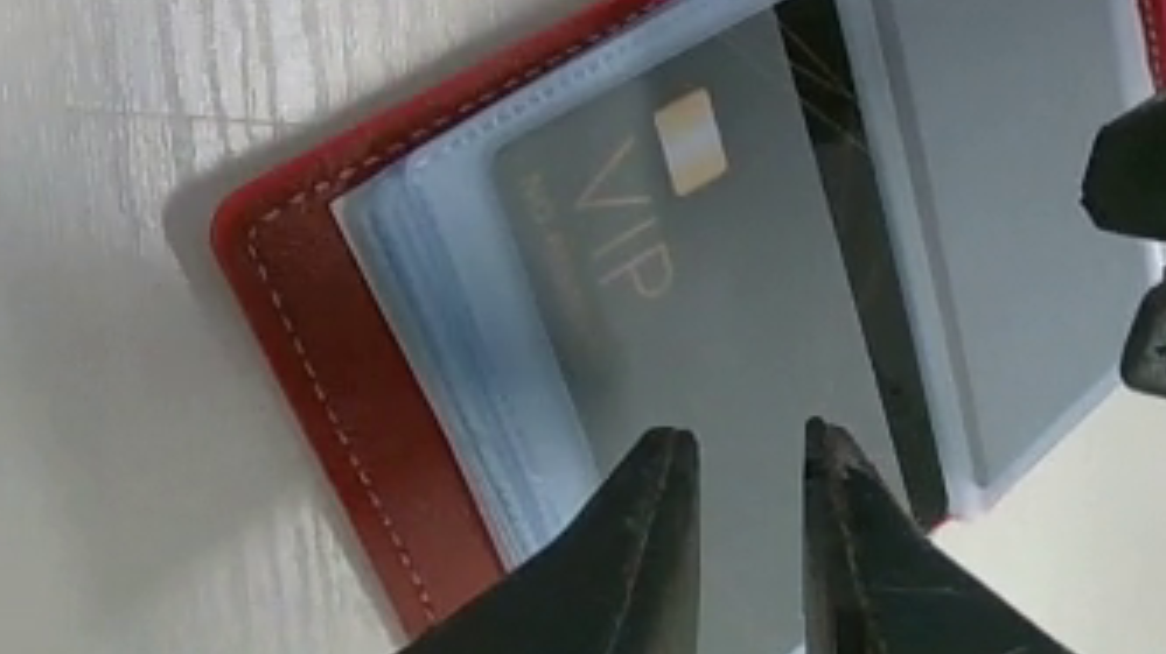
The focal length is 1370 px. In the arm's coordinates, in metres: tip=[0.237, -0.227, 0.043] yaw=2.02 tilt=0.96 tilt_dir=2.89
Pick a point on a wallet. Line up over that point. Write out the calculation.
Wallet: pixel (765, 194)
Where the gripper would land: (614, 415)
Offset right in the image ≈ 0.023 m
Offset up in the image ≈ 0.025 m
Image right, in the arm's axes = (cos(yaw), sin(yaw)) = (cos(2.02), sin(2.02)) = (-0.434, 0.901)
Image up, in the arm's axes = (-sin(yaw), cos(yaw)) = (-0.901, -0.434)
Move = offset right × image right + offset up × image up = 0.023 × (-0.434, 0.901) + 0.025 × (-0.901, -0.434) = (-0.033, 0.010) m
New position = tip + move = (0.237, -0.227) + (-0.033, 0.010) = (0.204, -0.217) m
Length of the move = √((-0.033)² + 0.010²) = 0.034 m
Lined up to begin with (within 0.02 m)? 0.034 ≥ 0.02, so no
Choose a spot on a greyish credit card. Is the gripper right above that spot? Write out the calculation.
Greyish credit card: pixel (688, 204)
Where the gripper would land: (614, 415)
Offset right in the image ≈ 0.011 m
Offset up in the image ≈ 0.025 m
Image right, in the arm's axes = (cos(yaw), sin(yaw)) = (cos(2.02), sin(2.02)) = (-0.434, 0.901)
Image up, in the arm's axes = (-sin(yaw), cos(yaw)) = (-0.901, -0.434)
Move = offset right × image right + offset up × image up = 0.011 × (-0.434, 0.901) + 0.025 × (-0.901, -0.434) = (-0.027, -0.001) m
New position = tip + move = (0.237, -0.227) + (-0.027, -0.001) = (0.210, -0.228) m
Length of the move = √((-0.027)² + (-0.001)²) = 0.027 m
Lined up (within 0.02 m)? 0.027 ≥ 0.02, so no
